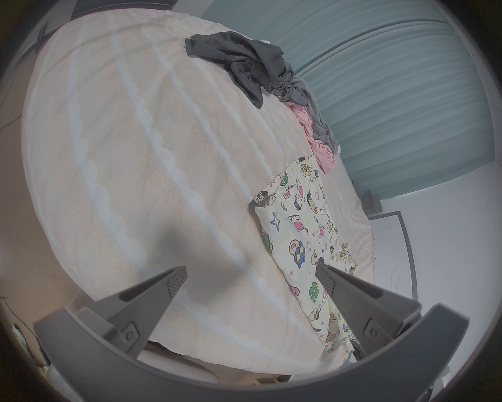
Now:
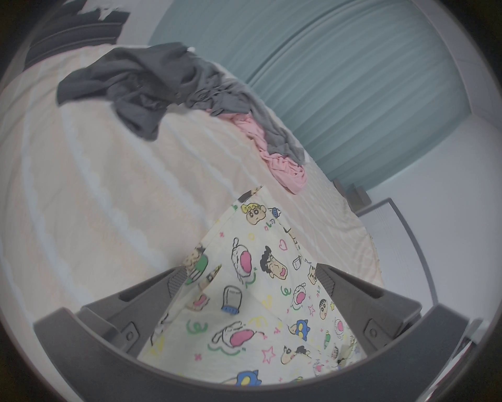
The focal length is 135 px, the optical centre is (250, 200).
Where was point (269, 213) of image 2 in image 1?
[313, 173]
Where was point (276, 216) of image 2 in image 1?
[317, 176]
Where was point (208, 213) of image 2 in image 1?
[286, 159]
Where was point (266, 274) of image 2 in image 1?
[308, 205]
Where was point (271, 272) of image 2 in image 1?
[310, 205]
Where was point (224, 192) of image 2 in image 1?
[292, 152]
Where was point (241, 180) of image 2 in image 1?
[298, 149]
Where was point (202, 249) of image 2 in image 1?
[286, 173]
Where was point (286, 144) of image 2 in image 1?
[326, 135]
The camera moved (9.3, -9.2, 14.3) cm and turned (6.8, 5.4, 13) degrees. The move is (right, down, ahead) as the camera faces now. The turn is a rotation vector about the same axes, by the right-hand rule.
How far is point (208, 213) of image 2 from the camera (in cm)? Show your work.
Match in image 1: (286, 159)
Lens distortion: small
With the camera's turn undone = (286, 159) rotated by (-6.8, -5.4, -13) degrees = (264, 171)
Disparity in x = 264 - 208 = 56 px
Pixels from centre = 264 - 250 = 14 px
Depth = (focal length × move right - pixels from centre × move ahead) / disparity = (135 × 9.3 - 14 × 14.3) / 56 = (1255.5 - 200.2) / 56 = 1055.3 / 56 = 18.8 cm
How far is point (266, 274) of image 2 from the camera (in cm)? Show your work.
Match in image 1: (308, 205)
Lens distortion: too large to triangulate
Depth ≈ 18.9 cm
